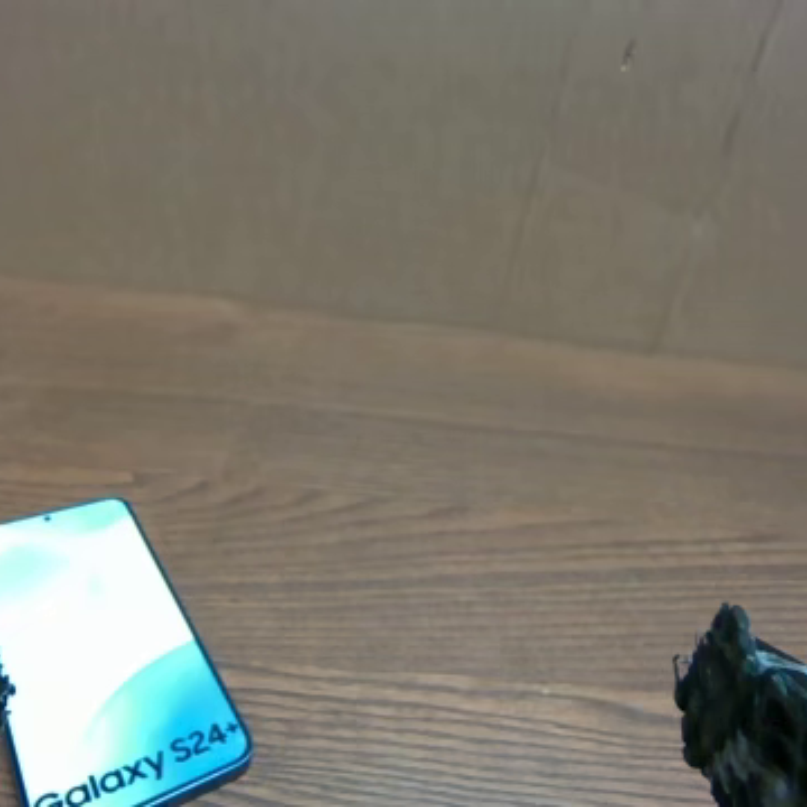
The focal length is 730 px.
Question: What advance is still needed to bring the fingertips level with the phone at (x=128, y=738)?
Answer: That'd be 10.4 cm.

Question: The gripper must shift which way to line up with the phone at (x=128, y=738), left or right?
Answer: Easy: left.

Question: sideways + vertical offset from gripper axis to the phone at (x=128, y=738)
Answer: Go 7.9 cm left and 14.3 cm down.

